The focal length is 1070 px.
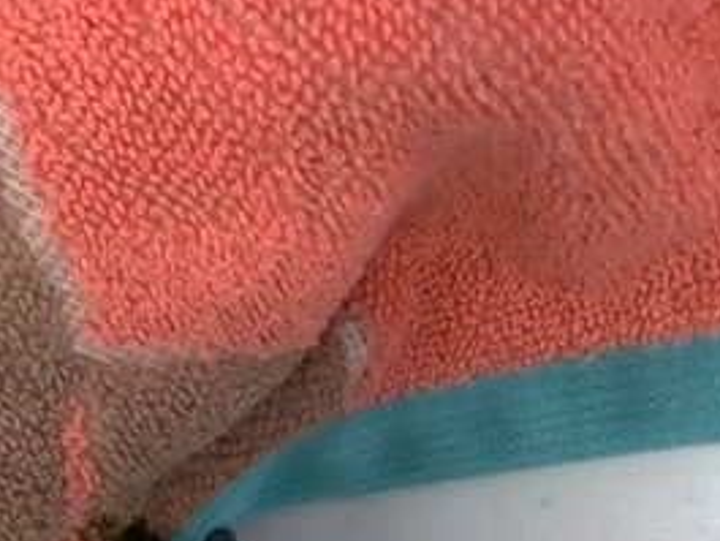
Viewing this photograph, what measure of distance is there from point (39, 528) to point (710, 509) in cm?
7.9

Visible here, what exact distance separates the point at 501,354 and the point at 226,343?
34mm

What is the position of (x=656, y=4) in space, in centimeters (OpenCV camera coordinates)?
(2.5, -2.2, 10.1)

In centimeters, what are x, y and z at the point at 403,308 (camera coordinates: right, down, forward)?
(0.5, 0.4, 12.2)

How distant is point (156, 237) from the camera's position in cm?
10.1

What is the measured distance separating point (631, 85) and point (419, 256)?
2.8 centimetres

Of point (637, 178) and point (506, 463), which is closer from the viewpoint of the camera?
point (637, 178)

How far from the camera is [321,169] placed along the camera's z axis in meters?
0.102

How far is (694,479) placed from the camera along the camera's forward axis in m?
0.130

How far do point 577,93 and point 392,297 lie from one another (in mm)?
30

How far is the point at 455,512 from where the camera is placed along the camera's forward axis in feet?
0.450

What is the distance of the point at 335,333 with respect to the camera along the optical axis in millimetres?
120

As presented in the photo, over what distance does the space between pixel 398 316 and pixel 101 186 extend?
0.038m

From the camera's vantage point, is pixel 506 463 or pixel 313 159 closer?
pixel 313 159

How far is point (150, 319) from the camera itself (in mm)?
104

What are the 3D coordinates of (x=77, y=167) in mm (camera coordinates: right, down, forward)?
(-26, -10, 99)

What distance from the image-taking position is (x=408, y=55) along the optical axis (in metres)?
0.099

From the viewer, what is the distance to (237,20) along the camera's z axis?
9.7 cm

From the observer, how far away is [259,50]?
9.7 cm

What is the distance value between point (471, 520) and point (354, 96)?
6.2cm
